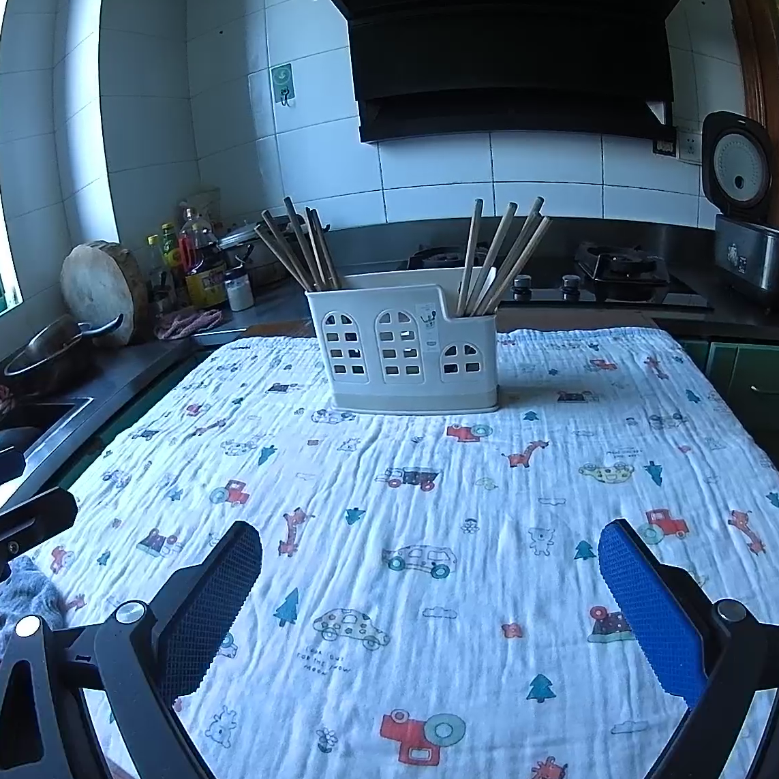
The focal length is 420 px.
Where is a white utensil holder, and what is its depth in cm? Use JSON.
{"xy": [395, 345], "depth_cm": 42.1}
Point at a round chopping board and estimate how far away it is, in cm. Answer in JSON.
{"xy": [104, 283], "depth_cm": 77.0}
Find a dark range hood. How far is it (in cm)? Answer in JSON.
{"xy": [501, 71], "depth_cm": 82.7}
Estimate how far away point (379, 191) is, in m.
1.147
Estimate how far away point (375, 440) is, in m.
0.424
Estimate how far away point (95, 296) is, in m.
0.803
